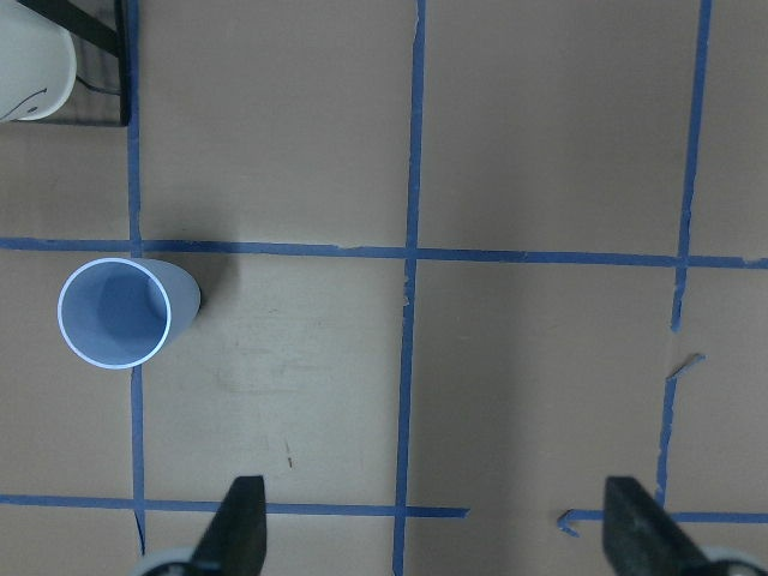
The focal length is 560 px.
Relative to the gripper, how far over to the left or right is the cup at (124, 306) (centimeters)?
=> 23.4 centimeters left
